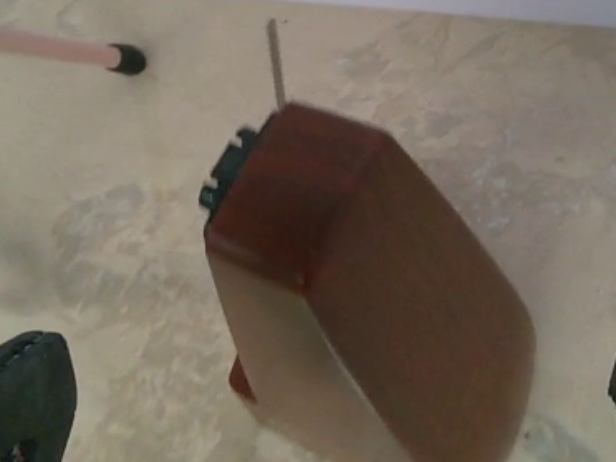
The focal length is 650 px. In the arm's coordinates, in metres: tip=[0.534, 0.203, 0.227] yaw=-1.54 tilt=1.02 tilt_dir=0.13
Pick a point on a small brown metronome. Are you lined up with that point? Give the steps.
Small brown metronome: pixel (383, 333)
Where the gripper would land if lowered vertically: (405, 454)
Error right in the picture ≈ 0.001 m
Error up in the picture ≈ 0.019 m
Picture right, in the arm's axes = (cos(yaw), sin(yaw)) = (cos(-1.54), sin(-1.54)) = (0.031, -1.000)
Picture up, in the arm's axes = (-sin(yaw), cos(yaw)) = (1.000, 0.031)
Move = error right × picture right + error up × picture up = 0.001 × (0.031, -1.000) + 0.019 × (1.000, 0.031) = (0.019, 0.000) m
New position = tip + move = (0.534, 0.203) + (0.019, 0.000) = (0.553, 0.203) m
Distance to move = √(0.019² + 0.000²) = 0.019 m
Lined up (within 0.02 m)? 0.019 < 0.02, so yes
